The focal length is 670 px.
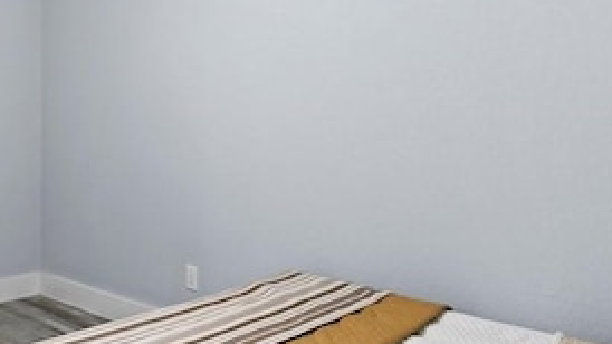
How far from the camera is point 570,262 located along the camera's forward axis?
2378 mm

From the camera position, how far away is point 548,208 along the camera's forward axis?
2.40 metres

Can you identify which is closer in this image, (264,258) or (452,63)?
(452,63)

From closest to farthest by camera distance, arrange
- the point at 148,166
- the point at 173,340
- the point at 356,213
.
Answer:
the point at 173,340 → the point at 356,213 → the point at 148,166

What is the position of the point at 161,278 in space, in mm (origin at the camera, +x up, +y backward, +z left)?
(-559, -3570, 775)

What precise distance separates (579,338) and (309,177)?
112 cm

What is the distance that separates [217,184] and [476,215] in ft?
4.14

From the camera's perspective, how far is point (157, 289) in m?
3.60

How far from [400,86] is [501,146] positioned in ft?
1.39

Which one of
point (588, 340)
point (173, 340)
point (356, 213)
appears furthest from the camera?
point (356, 213)

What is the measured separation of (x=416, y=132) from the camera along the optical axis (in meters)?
2.64

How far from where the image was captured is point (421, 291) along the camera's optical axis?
2714 mm

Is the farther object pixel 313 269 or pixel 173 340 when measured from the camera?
pixel 313 269

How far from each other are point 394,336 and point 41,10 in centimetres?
310

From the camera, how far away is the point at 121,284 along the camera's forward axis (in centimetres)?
377

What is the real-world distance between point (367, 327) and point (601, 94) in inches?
40.1

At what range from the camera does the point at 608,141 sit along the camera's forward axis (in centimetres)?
227

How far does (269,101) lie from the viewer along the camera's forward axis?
9.99 ft

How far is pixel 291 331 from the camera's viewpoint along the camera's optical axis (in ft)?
7.20

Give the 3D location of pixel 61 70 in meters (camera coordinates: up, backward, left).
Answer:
(0.63, -3.98, 1.53)

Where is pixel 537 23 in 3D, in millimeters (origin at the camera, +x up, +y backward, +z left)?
(497, -2347, -738)

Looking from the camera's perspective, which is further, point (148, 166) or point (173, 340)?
point (148, 166)

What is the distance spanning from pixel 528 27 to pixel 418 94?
444 mm
